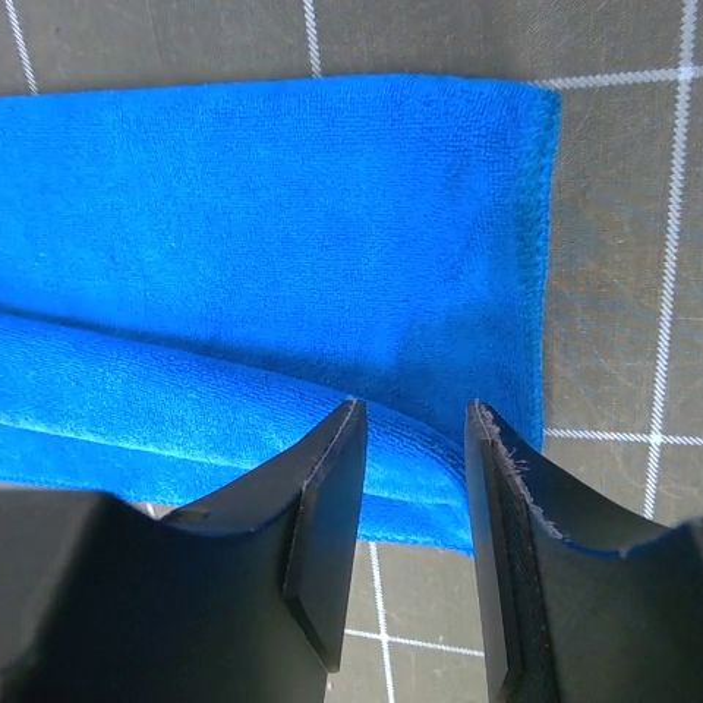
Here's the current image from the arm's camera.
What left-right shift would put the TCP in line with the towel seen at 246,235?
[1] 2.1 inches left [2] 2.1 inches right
1
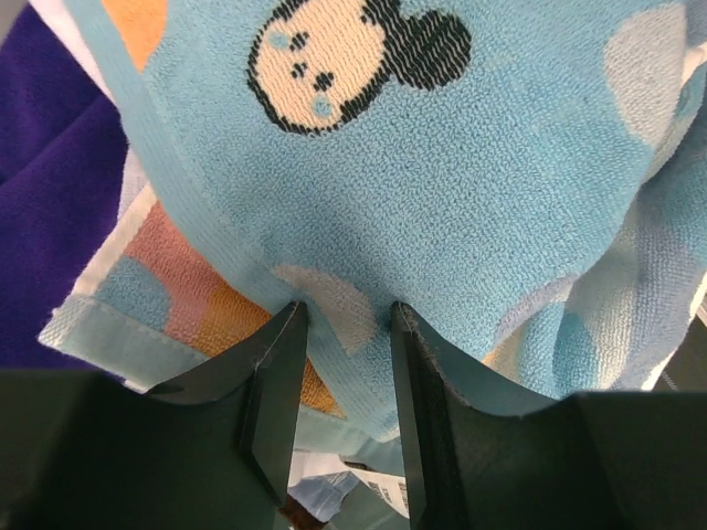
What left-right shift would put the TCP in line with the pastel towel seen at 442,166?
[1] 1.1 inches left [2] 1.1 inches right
2
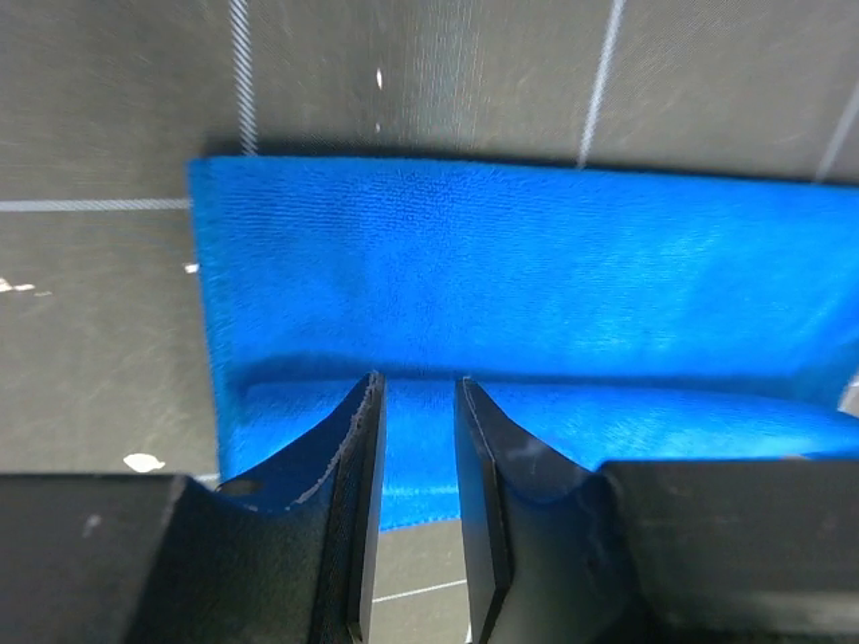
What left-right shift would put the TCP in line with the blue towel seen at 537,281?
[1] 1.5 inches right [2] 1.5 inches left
1
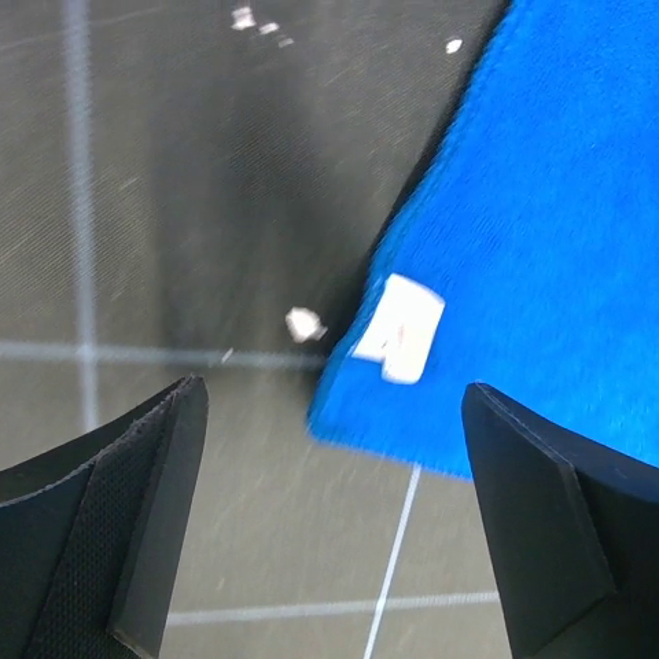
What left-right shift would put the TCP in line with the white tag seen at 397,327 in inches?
0.7 inches right
